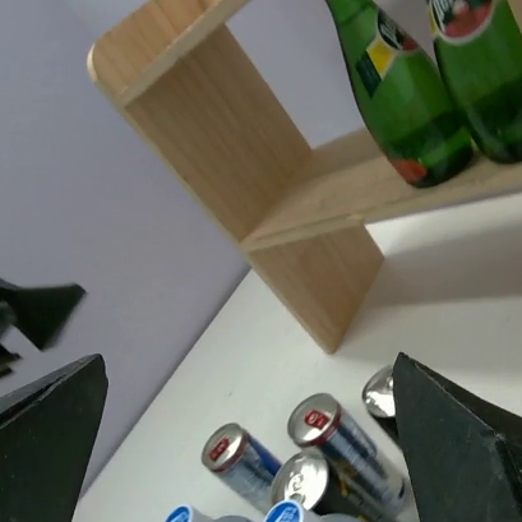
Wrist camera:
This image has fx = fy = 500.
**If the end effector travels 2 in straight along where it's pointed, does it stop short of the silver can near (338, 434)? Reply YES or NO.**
YES

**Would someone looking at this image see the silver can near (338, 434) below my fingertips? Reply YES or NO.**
YES

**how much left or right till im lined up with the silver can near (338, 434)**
2.6 in to the right

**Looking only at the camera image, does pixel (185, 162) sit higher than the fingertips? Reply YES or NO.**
YES

